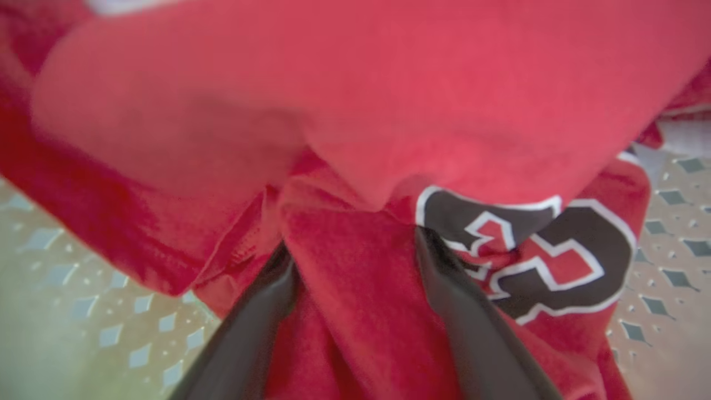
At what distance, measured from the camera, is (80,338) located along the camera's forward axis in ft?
0.286

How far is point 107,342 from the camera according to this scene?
95mm

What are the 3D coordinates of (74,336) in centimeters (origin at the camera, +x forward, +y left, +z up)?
(8.6, 9.6, -4.2)

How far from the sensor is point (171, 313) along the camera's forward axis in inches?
4.60

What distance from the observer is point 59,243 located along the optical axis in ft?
0.277

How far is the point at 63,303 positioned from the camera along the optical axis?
8.4 centimetres

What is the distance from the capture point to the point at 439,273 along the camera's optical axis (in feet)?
0.261

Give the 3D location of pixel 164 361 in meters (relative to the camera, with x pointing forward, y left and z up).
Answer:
(0.108, 0.079, -0.062)

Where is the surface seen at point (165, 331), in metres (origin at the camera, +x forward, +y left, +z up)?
(0.113, 0.082, -0.051)

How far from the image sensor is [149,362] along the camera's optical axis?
104 millimetres

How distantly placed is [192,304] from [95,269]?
0.043 metres

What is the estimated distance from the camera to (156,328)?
0.362ft

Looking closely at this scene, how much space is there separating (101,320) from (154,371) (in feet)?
0.094

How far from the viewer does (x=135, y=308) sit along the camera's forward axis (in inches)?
4.15
